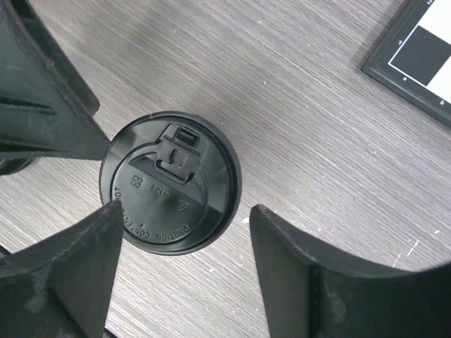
how much distance between gripper fingers and the black plastic lid at x=170, y=167
Measure in millimetres.
Close to 38 millimetres.
